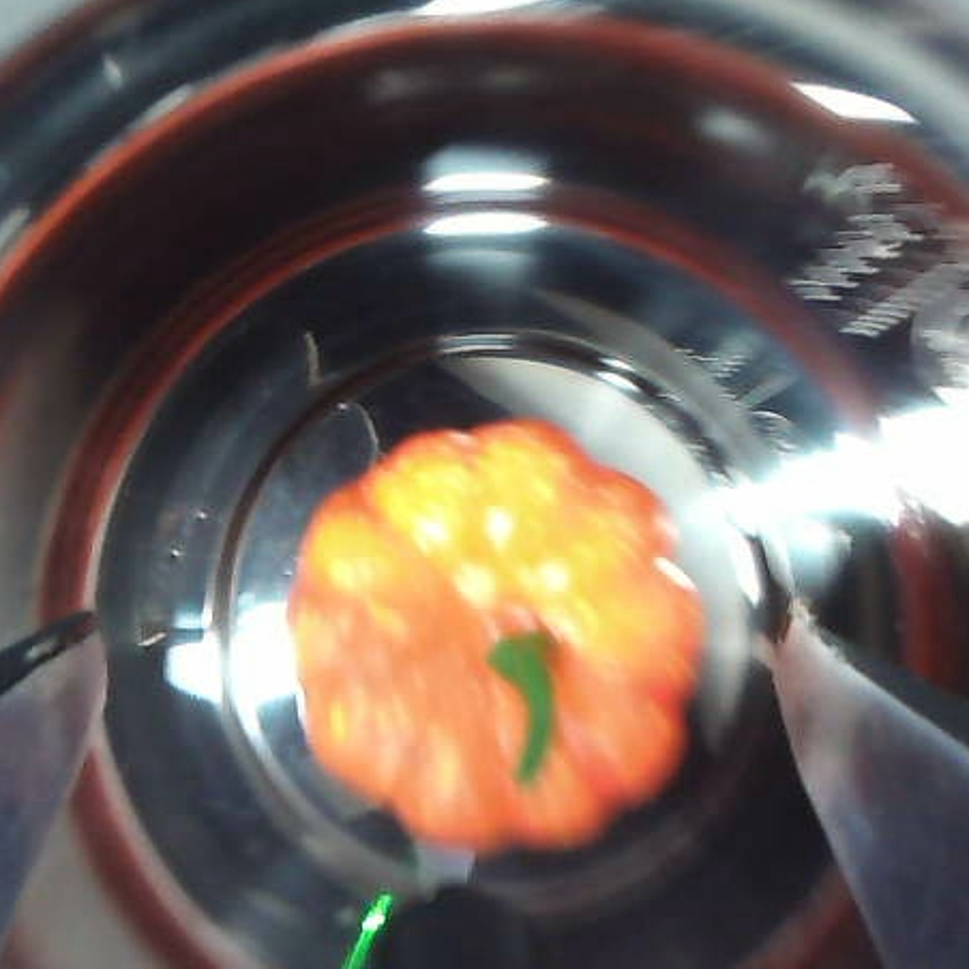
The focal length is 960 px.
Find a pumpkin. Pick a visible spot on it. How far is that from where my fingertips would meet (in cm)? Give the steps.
Where the fingertips would meet: at (443, 638), depth ≈ 13.4 cm
Pumpkin: at (492, 627), depth ≈ 15.9 cm
Forward = object depth − fingertip depth = 15.9 − 13.4 = 2.5 cm
Right of the fingertips ≈ 0.8 cm
Down from the fingertips ≈ 0.3 cm
Distance = √(forward² + right² + down²) = √(2.5² + 0.8² + 0.3²) = 2.6 cm
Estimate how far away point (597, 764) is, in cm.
15.9
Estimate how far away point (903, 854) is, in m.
0.103
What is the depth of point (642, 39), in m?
0.169
